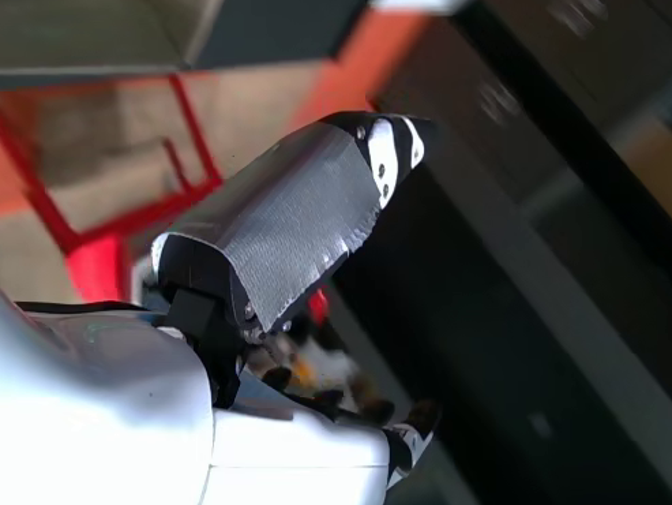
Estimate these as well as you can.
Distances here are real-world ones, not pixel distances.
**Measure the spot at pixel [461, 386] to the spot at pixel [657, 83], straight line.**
1.73 meters

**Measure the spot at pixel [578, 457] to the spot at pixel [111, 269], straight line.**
2.06 meters

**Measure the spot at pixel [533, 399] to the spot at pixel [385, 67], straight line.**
1.64 meters

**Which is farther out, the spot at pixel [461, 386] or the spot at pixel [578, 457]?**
The spot at pixel [461, 386]

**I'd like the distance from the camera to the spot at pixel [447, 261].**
2.64 meters

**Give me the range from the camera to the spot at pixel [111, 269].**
1.35 meters

